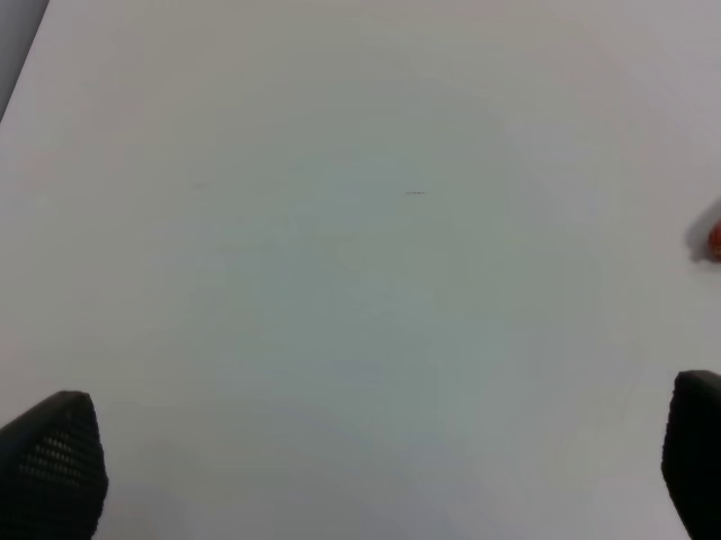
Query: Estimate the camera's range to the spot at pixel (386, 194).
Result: Somewhere near 44.8 centimeters.
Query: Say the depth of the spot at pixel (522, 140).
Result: Close to 47.2 centimeters.
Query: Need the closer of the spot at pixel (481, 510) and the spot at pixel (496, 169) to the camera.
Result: The spot at pixel (481, 510) is closer to the camera.
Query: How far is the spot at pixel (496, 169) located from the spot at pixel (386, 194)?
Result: Somewhere around 7.6 centimeters.
